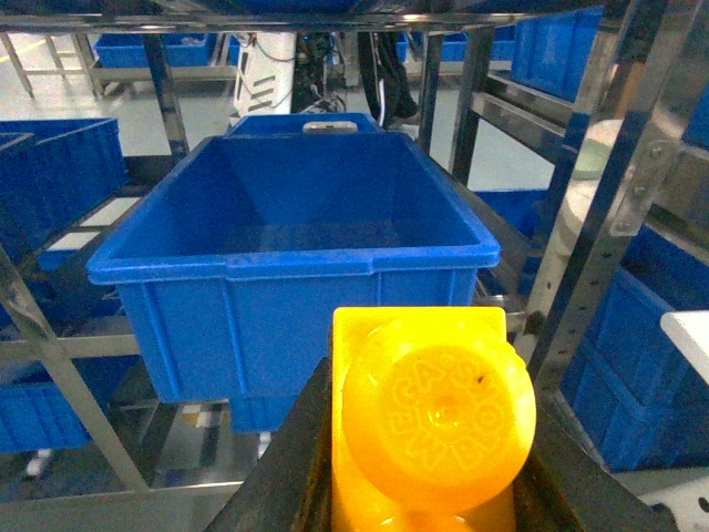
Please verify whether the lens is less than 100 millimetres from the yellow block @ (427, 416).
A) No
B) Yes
B
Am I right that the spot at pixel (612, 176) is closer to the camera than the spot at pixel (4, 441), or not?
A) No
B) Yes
B
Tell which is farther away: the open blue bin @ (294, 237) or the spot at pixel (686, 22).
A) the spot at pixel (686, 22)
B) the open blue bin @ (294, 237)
B
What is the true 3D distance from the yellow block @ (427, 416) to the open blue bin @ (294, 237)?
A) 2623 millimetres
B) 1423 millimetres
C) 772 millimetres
C
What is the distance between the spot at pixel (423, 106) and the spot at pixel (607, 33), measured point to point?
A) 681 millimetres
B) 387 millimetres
A
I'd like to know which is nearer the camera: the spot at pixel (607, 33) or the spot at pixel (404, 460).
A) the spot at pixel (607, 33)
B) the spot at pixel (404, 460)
B
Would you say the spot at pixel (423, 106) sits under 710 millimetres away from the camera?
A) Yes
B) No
B
